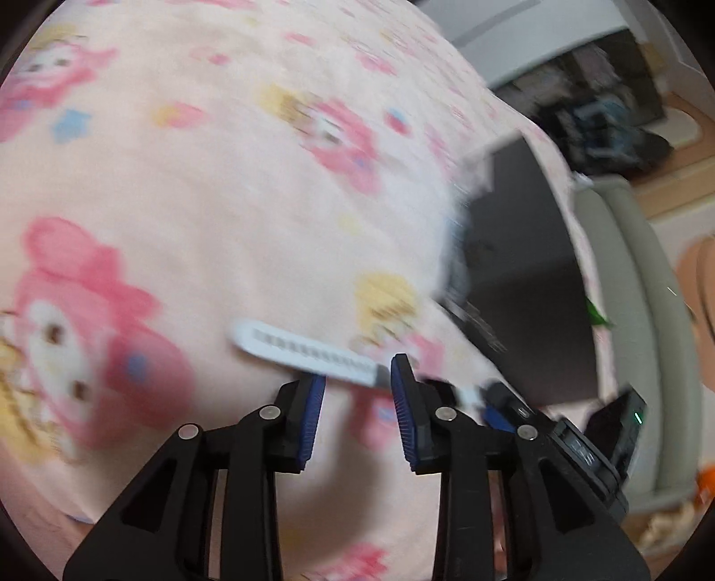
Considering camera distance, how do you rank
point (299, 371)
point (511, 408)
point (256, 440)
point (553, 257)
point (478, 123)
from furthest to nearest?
point (478, 123) > point (511, 408) > point (553, 257) > point (299, 371) > point (256, 440)

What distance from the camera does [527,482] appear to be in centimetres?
4.2

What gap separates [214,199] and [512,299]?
0.191m

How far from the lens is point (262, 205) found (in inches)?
4.53

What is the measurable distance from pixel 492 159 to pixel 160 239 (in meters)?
0.329

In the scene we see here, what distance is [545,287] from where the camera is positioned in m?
0.153

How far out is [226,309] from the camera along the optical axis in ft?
0.313

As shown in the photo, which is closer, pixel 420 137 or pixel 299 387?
pixel 299 387

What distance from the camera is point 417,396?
0.288ft

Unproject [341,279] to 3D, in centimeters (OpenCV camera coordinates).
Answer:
(-0.7, -0.6, 13.5)

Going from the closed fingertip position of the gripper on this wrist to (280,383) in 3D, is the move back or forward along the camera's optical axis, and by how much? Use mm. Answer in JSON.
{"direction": "back", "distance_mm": 27}

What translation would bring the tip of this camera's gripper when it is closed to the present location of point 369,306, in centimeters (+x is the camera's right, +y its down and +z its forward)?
(0.7, -2.7, 1.3)

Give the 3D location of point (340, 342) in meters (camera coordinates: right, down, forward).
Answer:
(-0.007, 0.024, 0.127)

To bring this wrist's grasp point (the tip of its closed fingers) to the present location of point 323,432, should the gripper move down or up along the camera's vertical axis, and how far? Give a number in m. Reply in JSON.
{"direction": "down", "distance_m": 0.028}

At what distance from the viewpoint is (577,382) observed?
0.222m

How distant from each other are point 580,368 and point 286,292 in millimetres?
283

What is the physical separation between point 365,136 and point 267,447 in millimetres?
200

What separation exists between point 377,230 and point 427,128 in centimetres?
19.2

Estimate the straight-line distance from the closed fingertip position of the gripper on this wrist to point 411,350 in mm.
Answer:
42

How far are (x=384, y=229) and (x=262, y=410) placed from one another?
0.417 ft

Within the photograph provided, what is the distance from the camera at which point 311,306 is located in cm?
12.1

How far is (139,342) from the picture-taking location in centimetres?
7.0

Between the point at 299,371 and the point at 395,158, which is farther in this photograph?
the point at 395,158

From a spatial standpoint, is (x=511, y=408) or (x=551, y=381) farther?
(x=551, y=381)

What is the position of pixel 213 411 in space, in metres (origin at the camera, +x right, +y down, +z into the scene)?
(-0.052, 0.043, 0.083)

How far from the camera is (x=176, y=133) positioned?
8.9 cm

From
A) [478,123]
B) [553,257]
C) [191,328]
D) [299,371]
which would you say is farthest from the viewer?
[478,123]
